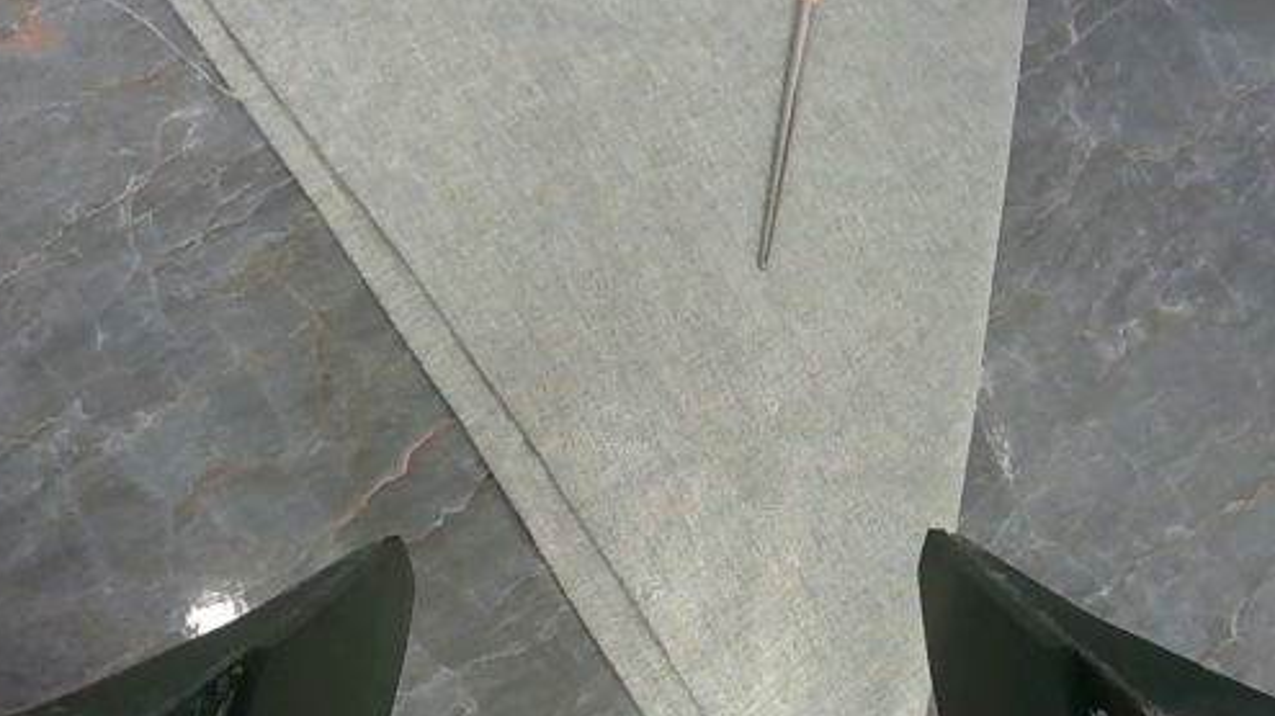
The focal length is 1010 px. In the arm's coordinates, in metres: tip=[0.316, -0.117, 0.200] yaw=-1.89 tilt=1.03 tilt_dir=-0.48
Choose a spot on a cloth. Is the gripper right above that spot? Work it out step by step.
Cloth: pixel (500, 34)
Spot straight below the gripper: (517, 566)
Gap right in the image ≈ -0.010 m
Gap up in the image ≈ 0.179 m
Image right, in the arm's axes = (cos(yaw), sin(yaw)) = (cos(-1.89), sin(-1.89)) = (-0.314, -0.949)
Image up, in the arm's axes = (-sin(yaw), cos(yaw)) = (0.949, -0.314)
Move = gap right × image right + gap up × image up = -0.010 × (-0.314, -0.949) + 0.179 × (0.949, -0.314) = (0.173, -0.047) m
New position = tip + move = (0.316, -0.117) + (0.173, -0.047) = (0.489, -0.164) m
Distance to move = √(0.173² + (-0.047)²) = 0.179 m
Lined up (within 0.02 m)? 0.179 ≥ 0.02, so no
